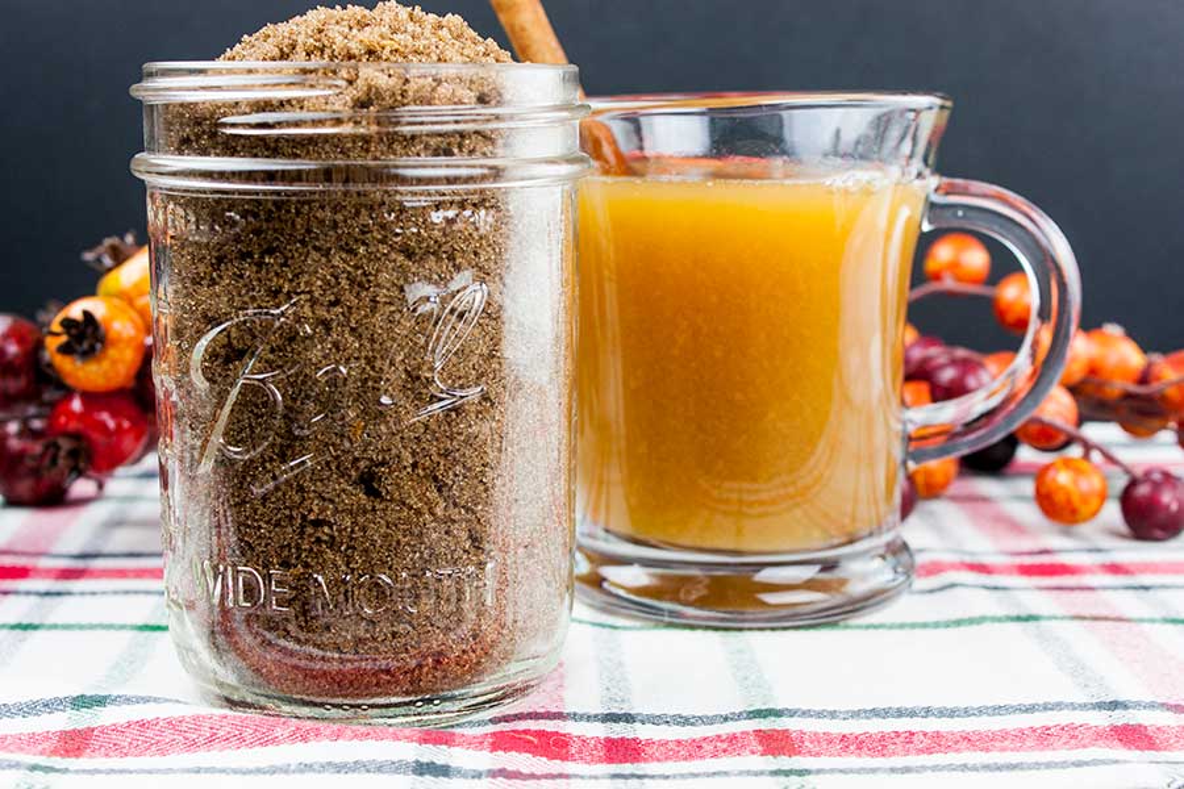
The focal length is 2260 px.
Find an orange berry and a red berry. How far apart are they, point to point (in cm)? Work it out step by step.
Orange berry: pixel (96, 343), depth: about 53.6 cm
Red berry: pixel (103, 426), depth: about 54.5 cm
Offset across the image: about 2.0 cm
Depth offset = 54.5 - 53.6 = 0.9 cm
Distance = sqrt(offset across the image^2 + depth offset^2) = sqrt(2.0^2 + 0.9^2) = 2.2 cm
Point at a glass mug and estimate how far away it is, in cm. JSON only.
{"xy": [774, 350], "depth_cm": 46.7}
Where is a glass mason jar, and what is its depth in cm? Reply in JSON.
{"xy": [363, 378], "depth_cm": 40.4}
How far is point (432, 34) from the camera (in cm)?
41.3
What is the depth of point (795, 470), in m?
0.476
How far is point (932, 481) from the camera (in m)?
0.576
